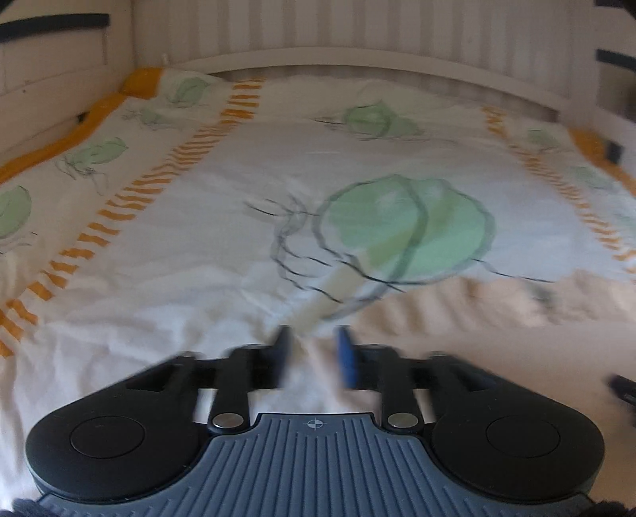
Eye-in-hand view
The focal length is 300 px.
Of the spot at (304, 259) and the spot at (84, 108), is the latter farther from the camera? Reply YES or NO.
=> YES
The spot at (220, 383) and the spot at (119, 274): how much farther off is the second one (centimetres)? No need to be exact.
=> 19 cm farther.
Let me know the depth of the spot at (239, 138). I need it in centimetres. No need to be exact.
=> It's about 61 cm away.
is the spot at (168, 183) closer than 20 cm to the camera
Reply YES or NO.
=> NO
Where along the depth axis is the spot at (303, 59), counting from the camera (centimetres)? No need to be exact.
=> Close to 82 cm.
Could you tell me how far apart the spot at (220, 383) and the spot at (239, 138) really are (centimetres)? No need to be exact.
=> Just about 64 cm.
